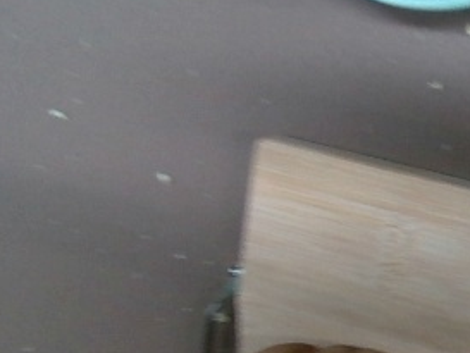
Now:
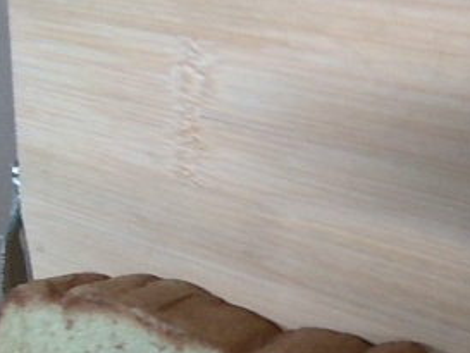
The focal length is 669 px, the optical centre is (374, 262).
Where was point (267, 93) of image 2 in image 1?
[451, 250]
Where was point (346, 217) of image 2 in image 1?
out of view
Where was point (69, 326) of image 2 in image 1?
out of view
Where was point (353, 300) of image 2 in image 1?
out of view
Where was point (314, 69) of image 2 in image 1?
out of view
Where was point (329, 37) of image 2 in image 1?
out of view
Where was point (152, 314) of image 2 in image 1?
out of view
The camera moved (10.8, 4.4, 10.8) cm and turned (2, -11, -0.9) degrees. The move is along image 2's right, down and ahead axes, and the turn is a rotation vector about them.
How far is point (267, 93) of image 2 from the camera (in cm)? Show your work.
Match in image 1: (451, 250)
Lens distortion: small
With the camera's turn undone = (451, 250) rotated by (-2, 11, 0.9) degrees = (586, 276)
Shift in x = 586 − 267 = 319 px
Pixels from centre = 586 − 374 = 212 px
Depth = (focal length × move right − pixels from centre × move ahead) / shift = (669 × 10.8 − 212 × 10.8) / 319 = (7225.2 − 2289.6) / 319 = 4935.6 / 319 = 15.5 cm
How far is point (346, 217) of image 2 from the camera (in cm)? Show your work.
Match in image 1: out of view, so can't triangulate
Depth by eye ≈ 15.4 cm
